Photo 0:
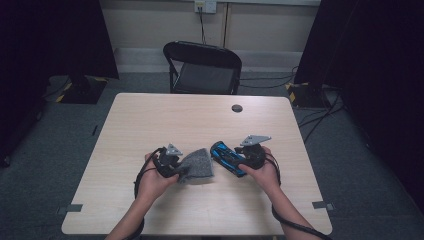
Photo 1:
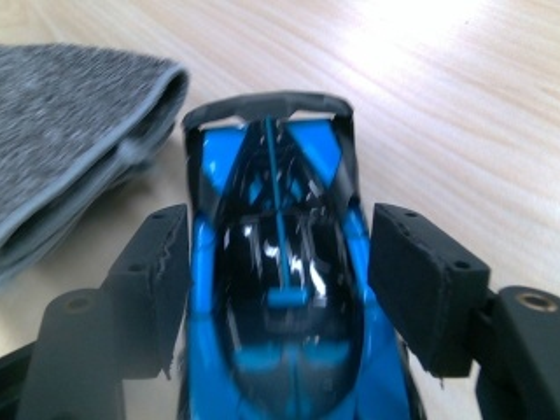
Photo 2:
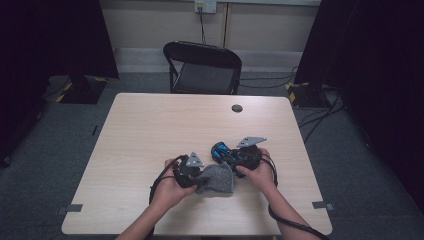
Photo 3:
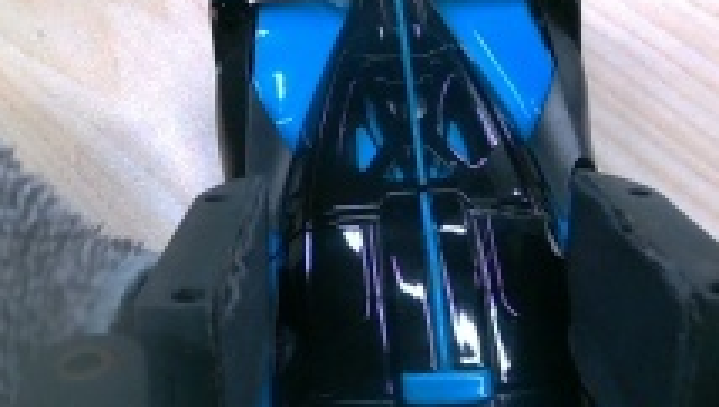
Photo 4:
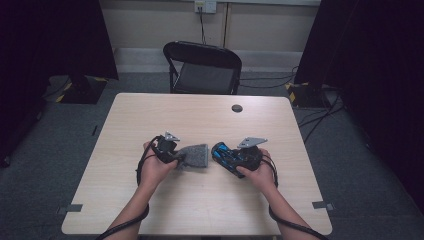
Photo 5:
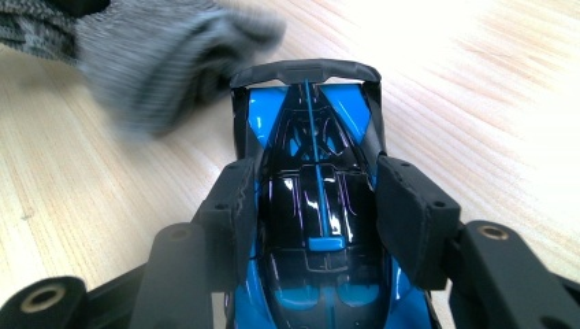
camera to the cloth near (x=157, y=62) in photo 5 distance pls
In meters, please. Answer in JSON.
{"answer_m": 0.141}
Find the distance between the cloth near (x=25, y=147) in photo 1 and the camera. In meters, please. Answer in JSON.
{"answer_m": 0.132}
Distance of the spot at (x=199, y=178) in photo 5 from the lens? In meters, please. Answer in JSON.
{"answer_m": 0.148}
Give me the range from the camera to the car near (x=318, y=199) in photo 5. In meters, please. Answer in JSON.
{"answer_m": 0.101}
